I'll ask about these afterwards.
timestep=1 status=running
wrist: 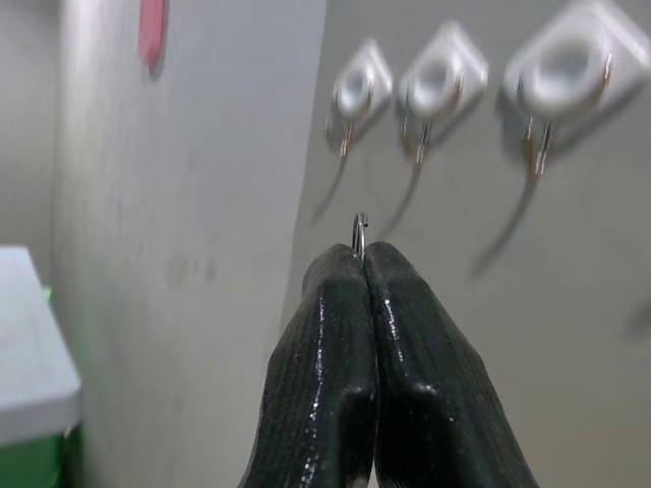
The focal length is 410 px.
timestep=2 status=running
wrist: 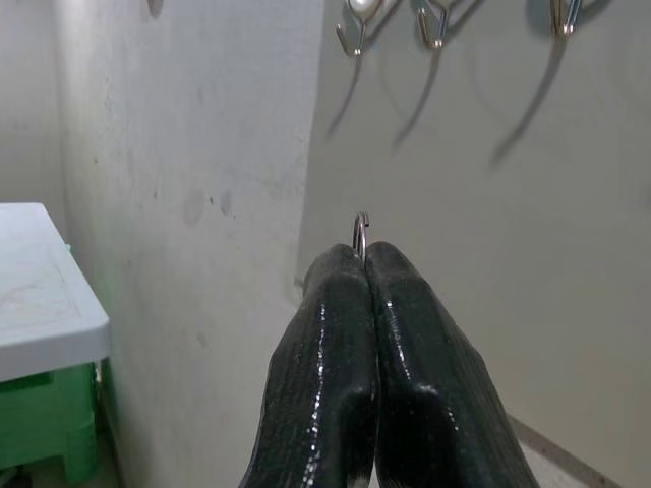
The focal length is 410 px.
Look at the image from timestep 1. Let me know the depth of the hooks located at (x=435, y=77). About 0.201 m.
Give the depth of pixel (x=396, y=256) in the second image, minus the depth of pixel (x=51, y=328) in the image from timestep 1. -0.518 m.
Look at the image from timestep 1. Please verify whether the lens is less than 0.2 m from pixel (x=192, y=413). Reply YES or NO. NO.
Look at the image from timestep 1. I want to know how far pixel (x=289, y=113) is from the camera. About 0.323 m.
